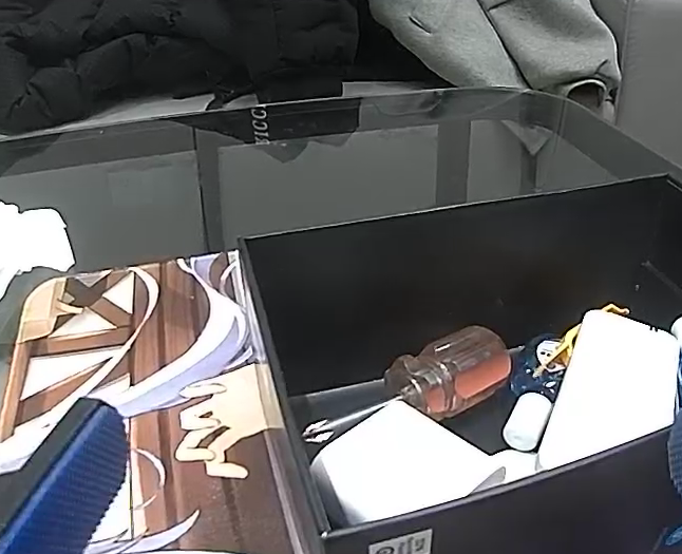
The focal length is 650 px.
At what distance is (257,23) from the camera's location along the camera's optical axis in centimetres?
75.9

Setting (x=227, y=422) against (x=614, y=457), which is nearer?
(x=614, y=457)

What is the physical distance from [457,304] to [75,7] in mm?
777

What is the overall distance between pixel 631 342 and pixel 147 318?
21.2cm

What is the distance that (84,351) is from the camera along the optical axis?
275 millimetres

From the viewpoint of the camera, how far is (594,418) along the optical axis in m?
0.190

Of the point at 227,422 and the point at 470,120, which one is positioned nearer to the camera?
the point at 227,422

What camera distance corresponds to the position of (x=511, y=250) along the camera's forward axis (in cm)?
23.4

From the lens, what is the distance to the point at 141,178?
0.444 metres

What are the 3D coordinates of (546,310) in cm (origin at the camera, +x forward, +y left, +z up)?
(25.5, -8.3, -1.5)

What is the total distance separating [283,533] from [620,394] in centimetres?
11.8

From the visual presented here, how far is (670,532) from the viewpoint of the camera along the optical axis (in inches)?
6.11

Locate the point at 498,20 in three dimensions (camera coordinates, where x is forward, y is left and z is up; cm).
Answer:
(85.8, -22.3, 36.6)

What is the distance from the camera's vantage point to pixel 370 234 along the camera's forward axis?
21.6 centimetres

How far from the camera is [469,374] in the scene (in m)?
0.222

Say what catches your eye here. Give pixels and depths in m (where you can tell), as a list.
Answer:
- screwdriver (458, 373): 0.220 m
- glass counter (405, 156)
- black box (509, 388): 0.240 m
- printed mat (152, 388): 0.255 m

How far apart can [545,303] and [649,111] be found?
30.52 inches

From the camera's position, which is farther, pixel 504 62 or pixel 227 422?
pixel 504 62
